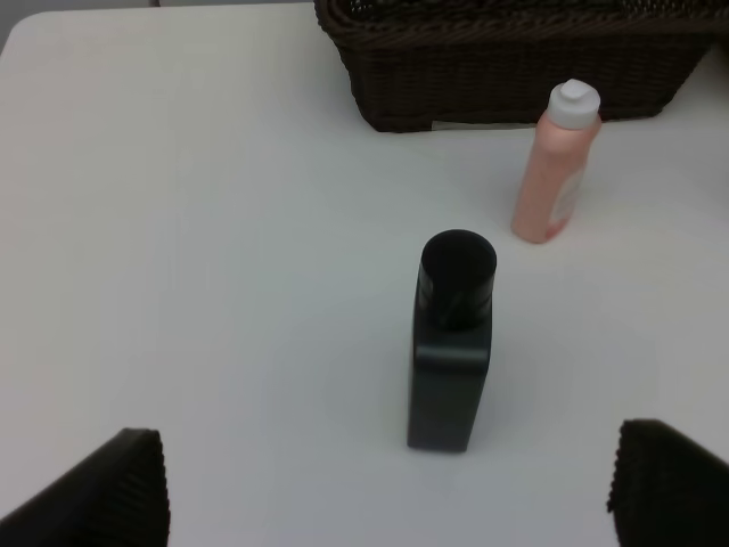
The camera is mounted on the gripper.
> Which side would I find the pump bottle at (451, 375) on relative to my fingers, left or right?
The pump bottle at (451, 375)? right.
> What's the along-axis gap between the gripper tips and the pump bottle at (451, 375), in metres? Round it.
Something like 0.15m.
